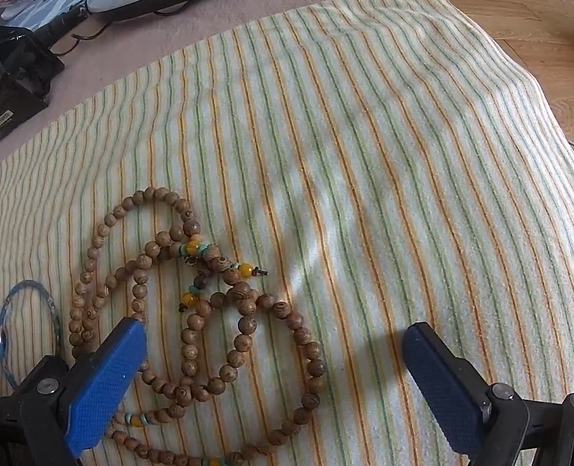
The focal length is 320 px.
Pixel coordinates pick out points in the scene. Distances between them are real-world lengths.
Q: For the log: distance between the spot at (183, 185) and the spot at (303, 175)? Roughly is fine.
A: Approx. 2 inches.
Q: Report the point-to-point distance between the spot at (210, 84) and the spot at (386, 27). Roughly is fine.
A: Approx. 5 inches.
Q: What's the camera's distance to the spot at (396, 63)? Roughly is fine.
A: Approx. 6 inches.
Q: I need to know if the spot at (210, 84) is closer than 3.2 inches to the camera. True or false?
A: False.
